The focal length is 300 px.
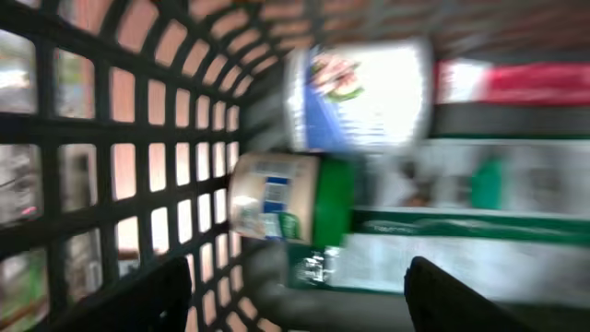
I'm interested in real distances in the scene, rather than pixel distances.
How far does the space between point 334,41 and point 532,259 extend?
0.226 metres

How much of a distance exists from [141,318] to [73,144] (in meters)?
0.078

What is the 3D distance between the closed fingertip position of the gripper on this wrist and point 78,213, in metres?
0.087

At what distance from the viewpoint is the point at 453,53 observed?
0.227m

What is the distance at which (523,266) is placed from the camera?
234 millimetres

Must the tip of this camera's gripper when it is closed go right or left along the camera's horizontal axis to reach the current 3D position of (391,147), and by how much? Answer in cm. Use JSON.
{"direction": "right", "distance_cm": 6.3}

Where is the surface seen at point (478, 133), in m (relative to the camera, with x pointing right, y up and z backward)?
(0.145, 0.026, -0.238)

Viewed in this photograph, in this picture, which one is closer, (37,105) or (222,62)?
(37,105)

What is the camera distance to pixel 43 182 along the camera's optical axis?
0.332 feet

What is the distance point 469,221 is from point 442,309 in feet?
0.630

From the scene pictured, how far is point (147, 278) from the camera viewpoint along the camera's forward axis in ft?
0.247

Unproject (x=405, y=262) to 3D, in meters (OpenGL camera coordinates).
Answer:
(0.090, -0.080, -0.248)

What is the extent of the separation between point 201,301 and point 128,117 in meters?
0.132

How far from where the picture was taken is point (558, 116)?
23.1cm

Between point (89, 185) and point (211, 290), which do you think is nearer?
point (89, 185)

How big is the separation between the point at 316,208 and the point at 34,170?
0.144 m

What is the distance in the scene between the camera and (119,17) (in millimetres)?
121

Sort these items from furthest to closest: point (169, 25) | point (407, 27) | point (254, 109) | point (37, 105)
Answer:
1. point (254, 109)
2. point (407, 27)
3. point (169, 25)
4. point (37, 105)

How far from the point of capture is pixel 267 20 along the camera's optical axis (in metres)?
0.177

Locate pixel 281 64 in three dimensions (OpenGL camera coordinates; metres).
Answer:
(-0.012, 0.083, -0.244)

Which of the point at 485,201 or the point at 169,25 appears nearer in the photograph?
the point at 169,25

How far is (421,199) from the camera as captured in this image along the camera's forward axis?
0.788 feet

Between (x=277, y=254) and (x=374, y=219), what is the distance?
0.093 m

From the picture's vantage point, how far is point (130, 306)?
63mm

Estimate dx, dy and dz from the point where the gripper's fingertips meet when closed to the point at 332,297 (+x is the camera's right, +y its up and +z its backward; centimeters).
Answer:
(3.3, -8.3, -17.1)

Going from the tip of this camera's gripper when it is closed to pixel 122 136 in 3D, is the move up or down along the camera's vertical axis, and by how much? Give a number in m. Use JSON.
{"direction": "up", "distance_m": 0.047}

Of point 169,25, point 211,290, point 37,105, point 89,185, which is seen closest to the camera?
point 37,105
